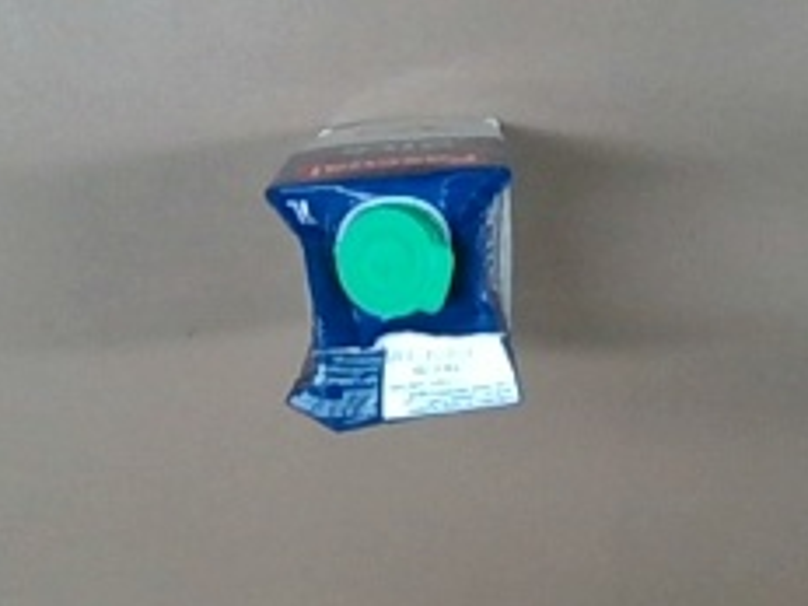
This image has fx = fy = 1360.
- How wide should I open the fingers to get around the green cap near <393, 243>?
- 3.4 cm
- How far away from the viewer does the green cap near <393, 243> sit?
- 37.7 cm
